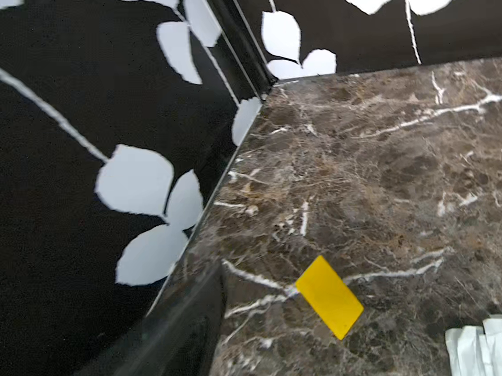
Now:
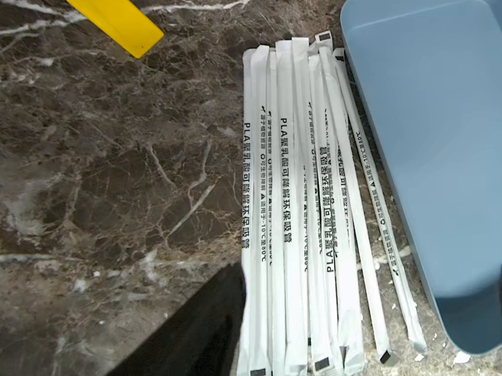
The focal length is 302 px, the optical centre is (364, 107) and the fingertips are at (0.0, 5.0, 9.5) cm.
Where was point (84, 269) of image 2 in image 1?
out of view
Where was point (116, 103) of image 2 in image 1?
out of view
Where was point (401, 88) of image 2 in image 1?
out of view
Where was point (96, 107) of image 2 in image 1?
out of view
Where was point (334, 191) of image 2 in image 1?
out of view
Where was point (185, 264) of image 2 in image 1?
out of view
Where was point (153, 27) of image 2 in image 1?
[355, 301]
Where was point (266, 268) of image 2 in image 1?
out of view
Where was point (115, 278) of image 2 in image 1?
out of view
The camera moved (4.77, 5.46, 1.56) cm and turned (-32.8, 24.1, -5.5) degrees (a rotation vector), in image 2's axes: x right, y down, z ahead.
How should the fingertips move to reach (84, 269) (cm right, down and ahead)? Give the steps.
Match in image 1: out of view, so can't triangulate
Estimated depth ≈ 20.9 cm
Right of the camera ≈ -19.4 cm
Down from the camera ≈ 10.6 cm
Offset = (right, down, depth) - fingertips = (-19.4, 10.6, 20.9) - (0.0, 5.0, 9.5) = (-19.4, 5.6, 11.4) cm
Would the fingertips close on that exact spot? no
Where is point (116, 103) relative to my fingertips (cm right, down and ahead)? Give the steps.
Match in image 1: out of view, so can't triangulate
Estimated depth ≈ 24.1 cm
Right of the camera = (x - centre x) * depth / focal length = (116 - 364) * 24.1 / 302 = -19.8 cm
Down from the camera = (y - centre y) * depth / focal length = (103 - 107) * 24.1 / 302 = -0.3 cm
Offset = (right, down, depth) - fingertips = (-19.8, -0.3, 24.1) - (0.0, 5.0, 9.5) = (-19.8, -5.3, 14.6) cm
Would the fingertips close on that exact spot? no
